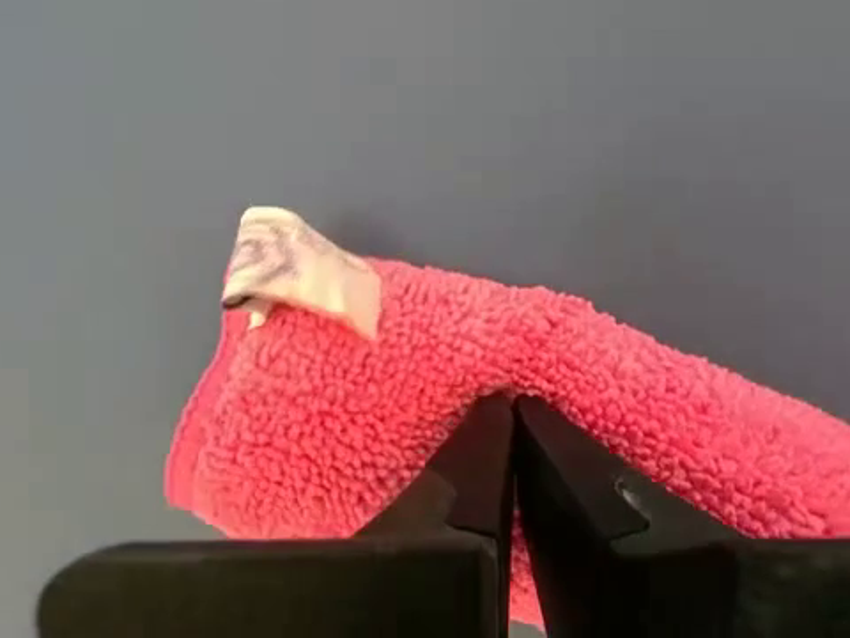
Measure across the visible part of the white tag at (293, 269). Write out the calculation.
Physical span ≈ 2.6 cm
Edge pixels: (228, 263), (378, 277)
Span in pixels = √((378 − 228)² + (277 − 263)²) = 151 px
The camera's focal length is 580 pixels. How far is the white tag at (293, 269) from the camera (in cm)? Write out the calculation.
Distance from the camera = focal length × physical span ÷ span in pixels = 580 × 2.6 ÷ 151 = 10.0 cm
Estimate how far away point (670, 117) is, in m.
0.11
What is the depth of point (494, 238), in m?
0.12
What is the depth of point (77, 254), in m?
0.13
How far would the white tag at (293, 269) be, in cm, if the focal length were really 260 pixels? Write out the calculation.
Distance from the camera = focal length × physical span ÷ span in pixels = 260 × 2.6 ÷ 151 = 4.5 cm
